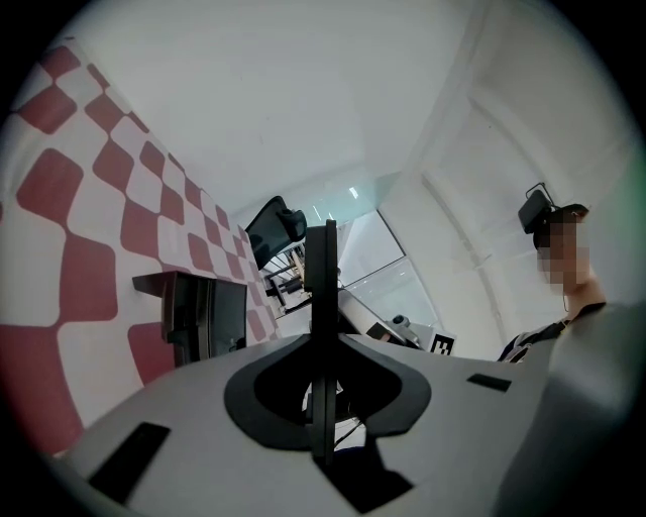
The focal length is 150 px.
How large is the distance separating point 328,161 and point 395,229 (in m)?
1.53

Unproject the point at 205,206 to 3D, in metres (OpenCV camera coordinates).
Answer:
(-0.323, -0.148, 0.339)

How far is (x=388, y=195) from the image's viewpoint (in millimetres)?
1986

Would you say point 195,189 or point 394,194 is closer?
point 195,189

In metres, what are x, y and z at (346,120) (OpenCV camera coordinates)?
(0.151, -0.967, 0.825)

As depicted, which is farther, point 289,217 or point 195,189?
point 289,217

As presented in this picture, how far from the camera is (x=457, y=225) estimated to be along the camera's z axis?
1788 millimetres

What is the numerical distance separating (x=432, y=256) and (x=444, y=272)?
29.4cm

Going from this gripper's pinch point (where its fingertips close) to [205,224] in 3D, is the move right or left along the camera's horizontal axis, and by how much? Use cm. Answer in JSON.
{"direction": "left", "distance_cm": 30.2}

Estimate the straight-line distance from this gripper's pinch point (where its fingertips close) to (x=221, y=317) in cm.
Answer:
12.6

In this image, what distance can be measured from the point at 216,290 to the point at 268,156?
1.06m

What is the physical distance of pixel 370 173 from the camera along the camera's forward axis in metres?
1.45

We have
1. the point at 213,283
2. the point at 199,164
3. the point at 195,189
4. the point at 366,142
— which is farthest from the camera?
the point at 366,142

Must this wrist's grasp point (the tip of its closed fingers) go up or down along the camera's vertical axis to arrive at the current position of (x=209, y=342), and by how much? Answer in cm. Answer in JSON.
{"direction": "down", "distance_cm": 3.0}

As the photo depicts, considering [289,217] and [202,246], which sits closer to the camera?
[202,246]

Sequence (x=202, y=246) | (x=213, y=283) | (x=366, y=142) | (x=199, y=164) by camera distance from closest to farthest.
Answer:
(x=213, y=283) → (x=202, y=246) → (x=199, y=164) → (x=366, y=142)

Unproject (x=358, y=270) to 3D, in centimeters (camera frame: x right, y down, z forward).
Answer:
(50.9, 13.7, 224.3)

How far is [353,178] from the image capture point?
1.44m

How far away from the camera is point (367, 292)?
6.645 ft

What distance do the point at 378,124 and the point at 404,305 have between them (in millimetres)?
2120

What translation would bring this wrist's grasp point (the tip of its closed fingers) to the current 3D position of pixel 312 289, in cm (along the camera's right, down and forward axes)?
(-1.6, -3.4, -0.8)

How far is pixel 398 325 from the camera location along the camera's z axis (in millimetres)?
209

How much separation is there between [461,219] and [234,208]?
9.059ft

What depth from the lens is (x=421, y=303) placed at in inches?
77.56

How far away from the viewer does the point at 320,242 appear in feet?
0.35

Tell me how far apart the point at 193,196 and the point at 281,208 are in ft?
2.33

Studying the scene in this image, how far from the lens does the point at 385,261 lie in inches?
85.61
